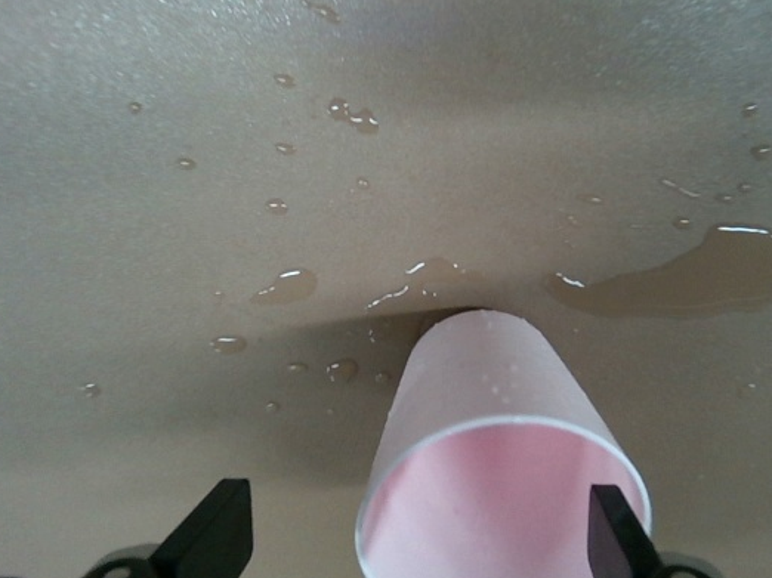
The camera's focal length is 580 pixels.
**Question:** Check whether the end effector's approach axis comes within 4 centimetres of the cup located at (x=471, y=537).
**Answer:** Yes

